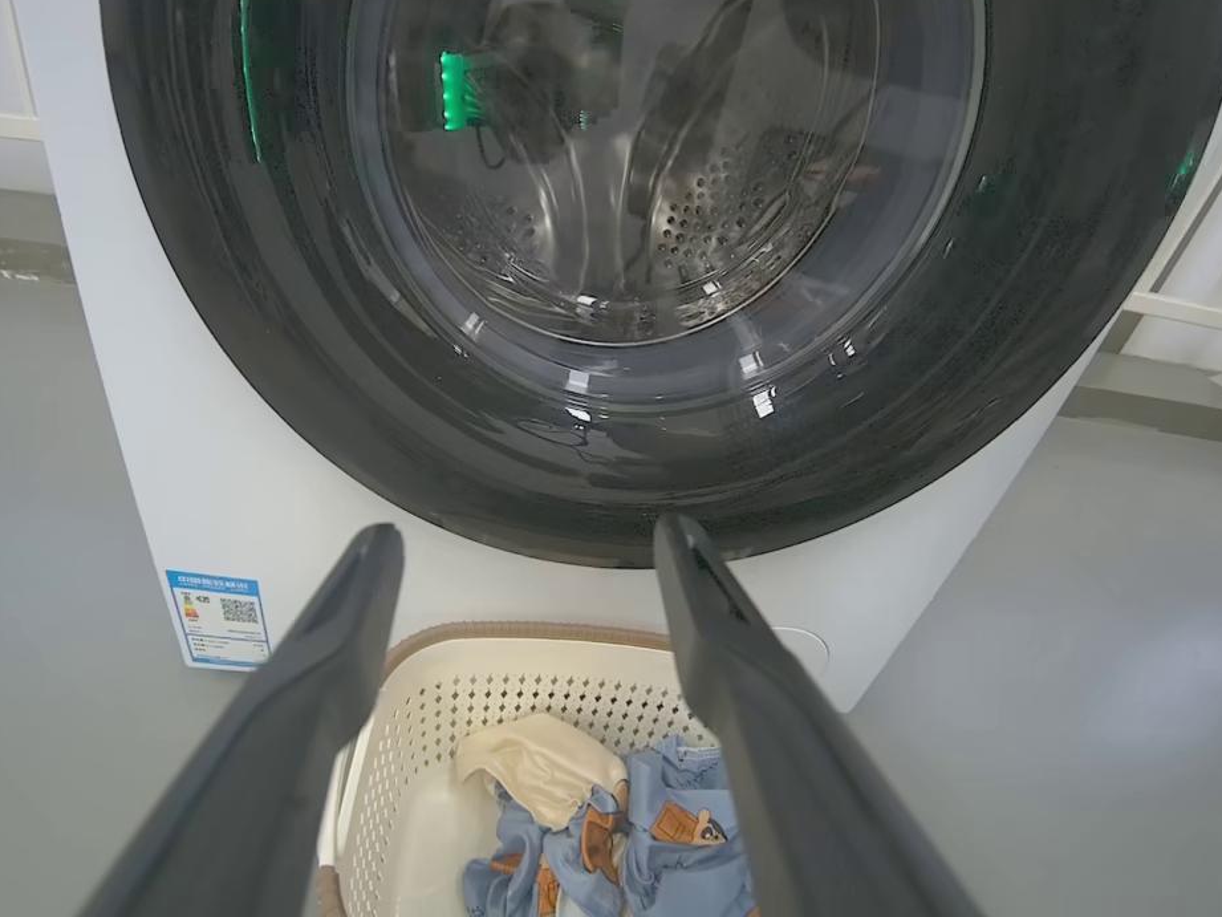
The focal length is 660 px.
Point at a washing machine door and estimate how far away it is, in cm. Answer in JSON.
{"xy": [259, 361], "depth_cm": 32.6}
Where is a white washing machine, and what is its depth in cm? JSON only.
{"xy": [214, 475], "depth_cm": 40.1}
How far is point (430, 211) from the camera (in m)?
0.335
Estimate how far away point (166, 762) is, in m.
0.447
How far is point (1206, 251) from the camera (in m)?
1.062
